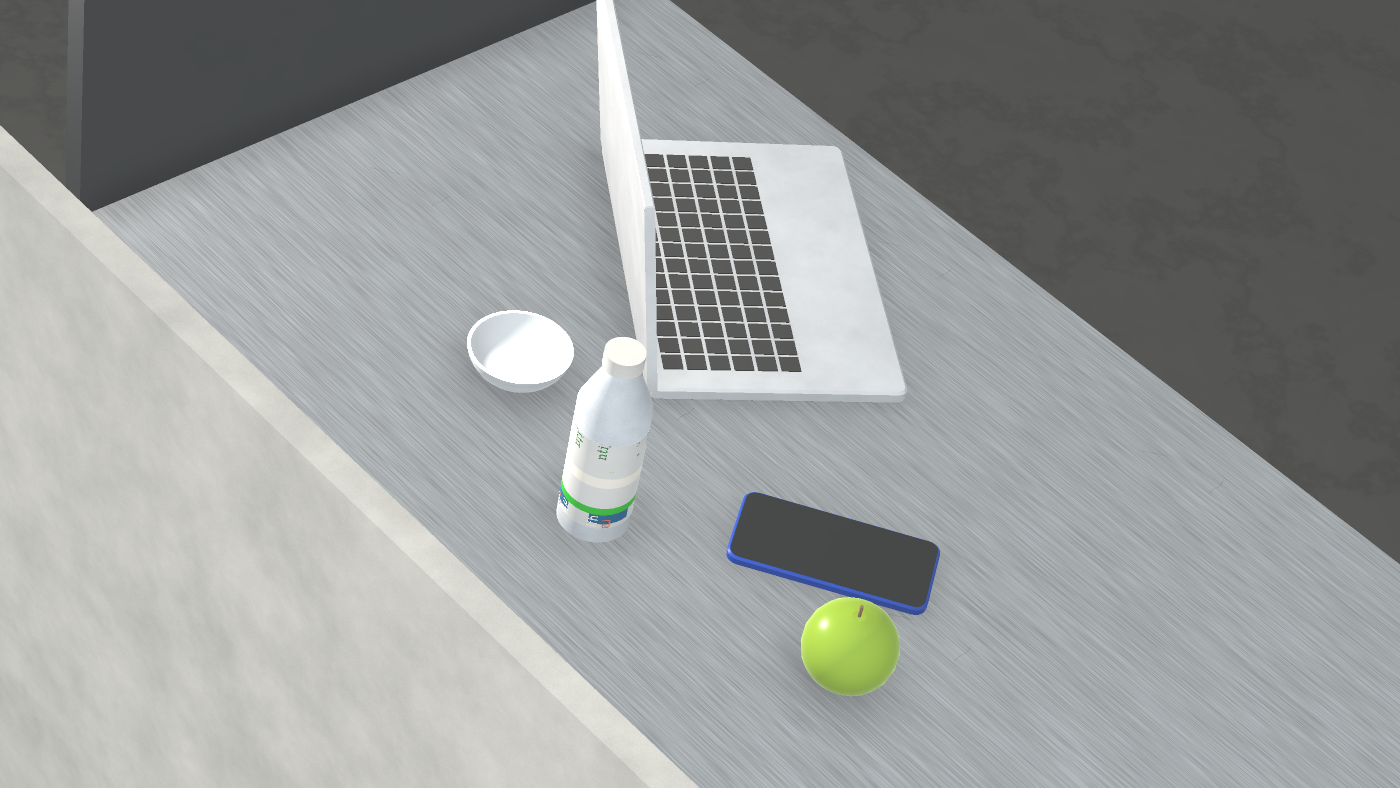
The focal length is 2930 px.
Operator: Is distance camera to the spot at pixel <979, 231> smaller than 8.7 m? Yes or no?
Robot: yes
Operator: how far is it the bowl near <519, 350> to the laptop near <741, 261>
Robot: approx. 0.22 m
Operator: At what distance from the camera does the phone near <834, 553> appear?
Robot: approx. 2.17 m
Operator: Distance from the bottle near <607, 446> to the phone near <834, 553>?
Robot: approx. 0.20 m
